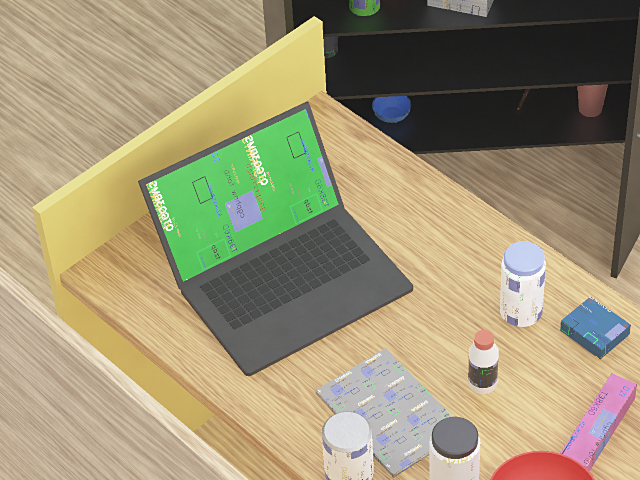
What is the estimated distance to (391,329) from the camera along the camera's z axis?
3.019 m

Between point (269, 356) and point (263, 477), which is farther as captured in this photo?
point (263, 477)

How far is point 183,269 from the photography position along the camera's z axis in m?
3.075

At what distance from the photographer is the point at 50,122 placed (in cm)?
431.7

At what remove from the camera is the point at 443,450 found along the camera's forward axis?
267.7 centimetres

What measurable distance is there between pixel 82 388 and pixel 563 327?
2.618 ft

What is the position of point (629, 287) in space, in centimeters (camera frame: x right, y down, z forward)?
(64.5, 9.9, 391.1)

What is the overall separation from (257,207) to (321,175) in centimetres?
12.6

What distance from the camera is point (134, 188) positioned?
10.338ft

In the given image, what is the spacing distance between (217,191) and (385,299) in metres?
0.327

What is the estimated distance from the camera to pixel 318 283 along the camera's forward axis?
307.4 cm

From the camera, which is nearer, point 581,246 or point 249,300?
point 249,300

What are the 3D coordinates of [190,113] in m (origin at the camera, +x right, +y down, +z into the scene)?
(-0.218, -0.212, 3.152)

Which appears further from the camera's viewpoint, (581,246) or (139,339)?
(581,246)

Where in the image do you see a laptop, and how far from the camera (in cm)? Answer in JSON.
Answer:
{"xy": [268, 242], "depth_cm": 313.5}

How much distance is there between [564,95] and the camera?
428.9cm

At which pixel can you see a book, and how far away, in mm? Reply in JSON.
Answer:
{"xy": [388, 409], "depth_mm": 2901}

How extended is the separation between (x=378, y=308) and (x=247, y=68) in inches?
19.28

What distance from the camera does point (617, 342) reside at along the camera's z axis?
2.971m
